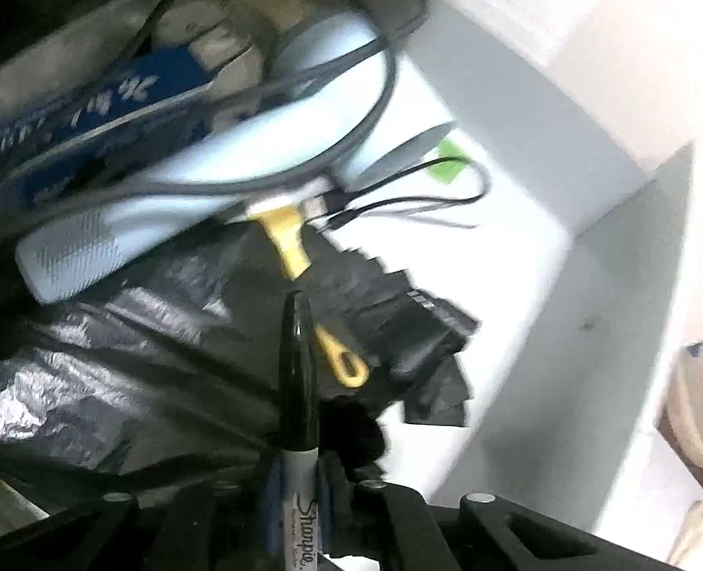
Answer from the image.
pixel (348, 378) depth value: 24 centimetres
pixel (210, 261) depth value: 23 centimetres
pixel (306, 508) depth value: 12 centimetres
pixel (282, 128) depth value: 24 centimetres
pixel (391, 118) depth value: 24 centimetres
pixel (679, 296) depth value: 18 centimetres
